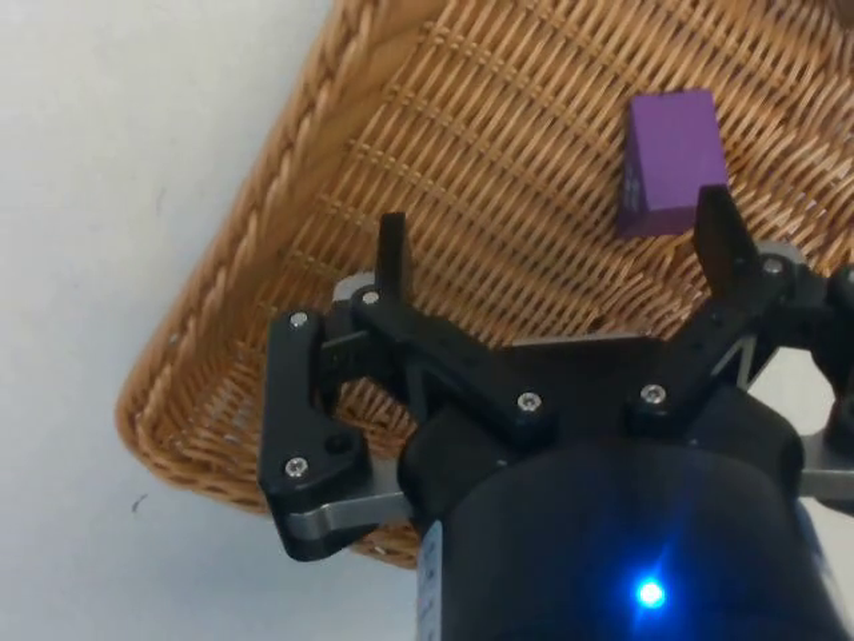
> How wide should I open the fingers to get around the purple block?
3.4 centimeters, roughly.
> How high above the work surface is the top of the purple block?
It reaches 4.1 centimeters.
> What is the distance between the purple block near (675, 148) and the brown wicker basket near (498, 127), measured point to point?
Best guess: 6.5 centimeters.
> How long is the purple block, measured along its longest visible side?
Probably 5.1 centimeters.
